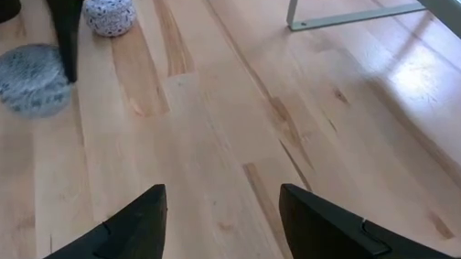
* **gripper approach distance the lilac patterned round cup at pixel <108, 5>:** 27.6 centimetres
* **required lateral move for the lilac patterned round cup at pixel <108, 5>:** left
